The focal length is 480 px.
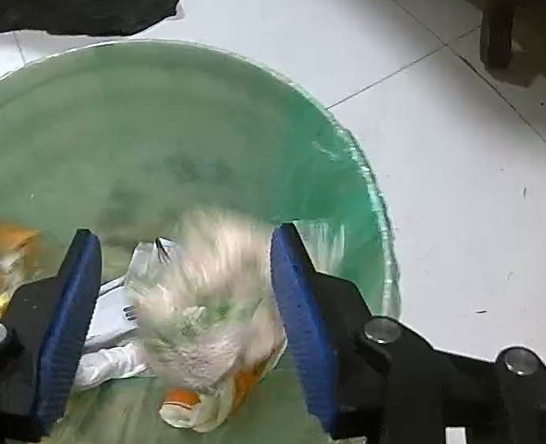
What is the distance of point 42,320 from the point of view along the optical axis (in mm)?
81

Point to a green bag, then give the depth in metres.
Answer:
(104, 110), 0.259 metres

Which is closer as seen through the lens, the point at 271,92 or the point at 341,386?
the point at 341,386

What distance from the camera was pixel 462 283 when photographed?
68.8 centimetres

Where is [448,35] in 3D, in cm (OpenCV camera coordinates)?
(39.0, -37.5, 92.7)

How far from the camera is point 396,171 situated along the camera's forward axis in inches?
30.63

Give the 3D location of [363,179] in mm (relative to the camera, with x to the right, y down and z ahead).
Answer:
(35, -16, 185)

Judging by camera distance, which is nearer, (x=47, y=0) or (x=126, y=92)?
(x=126, y=92)

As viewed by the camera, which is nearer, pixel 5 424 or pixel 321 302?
pixel 5 424

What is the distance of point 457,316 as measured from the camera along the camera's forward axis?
665 millimetres

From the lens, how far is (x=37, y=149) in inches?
10.05

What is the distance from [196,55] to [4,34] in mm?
956

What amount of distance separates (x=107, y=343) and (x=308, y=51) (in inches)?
30.23

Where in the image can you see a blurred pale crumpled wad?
(214, 305)

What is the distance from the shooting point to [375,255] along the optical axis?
17.7 cm

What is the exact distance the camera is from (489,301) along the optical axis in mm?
674

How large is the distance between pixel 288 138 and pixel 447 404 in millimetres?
168

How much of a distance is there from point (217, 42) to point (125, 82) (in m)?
0.73

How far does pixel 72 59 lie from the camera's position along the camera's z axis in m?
0.23
